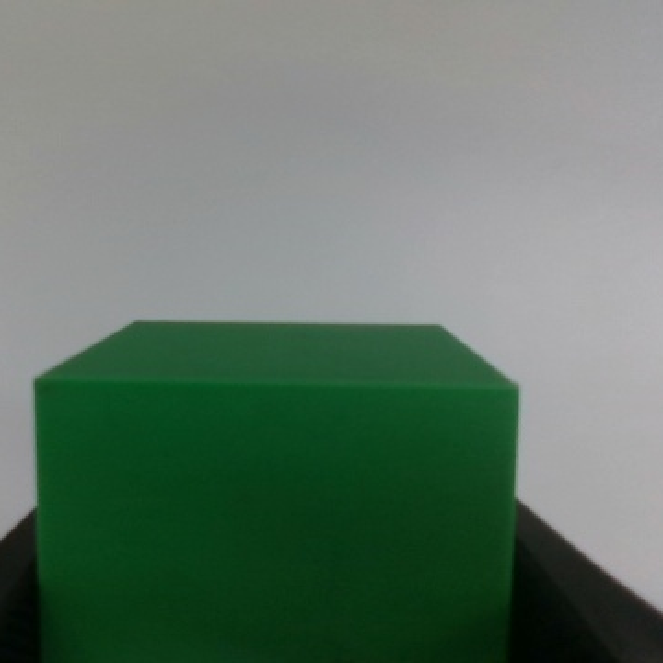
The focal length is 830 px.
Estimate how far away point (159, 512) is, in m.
0.096
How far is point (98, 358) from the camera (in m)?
0.125
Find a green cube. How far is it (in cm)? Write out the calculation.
Pixel: (277, 459)
Edges: (39, 492), (512, 492)
Size in pixels = 512 - 39 = 473 px
Real size ≈ 5.5 cm
Depth = focal length · real size / size in pixels = 830 · 5.5 / 473 = 9.7 cm
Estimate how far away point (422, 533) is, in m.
0.096
